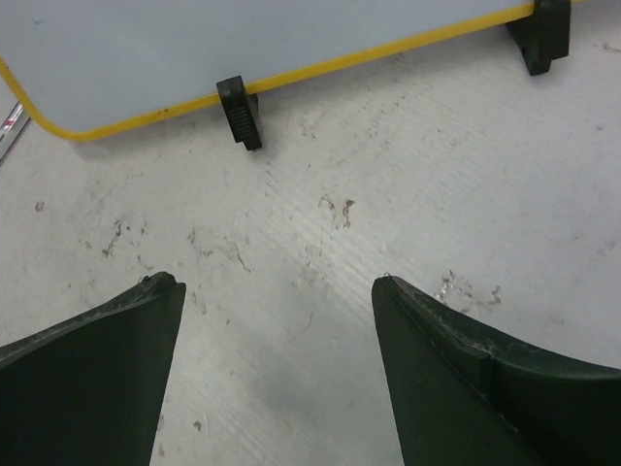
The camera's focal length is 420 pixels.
* **the point at (101,249) to the point at (73,120) dist (centimeters):** 7.4
* **the point at (597,153) depth (centimeters):** 20.0
* **the point at (401,377)–the point at (282,280) distance (centimeters):** 10.0
* **the point at (610,312) / the point at (483,115) distance (centimeters):** 10.5
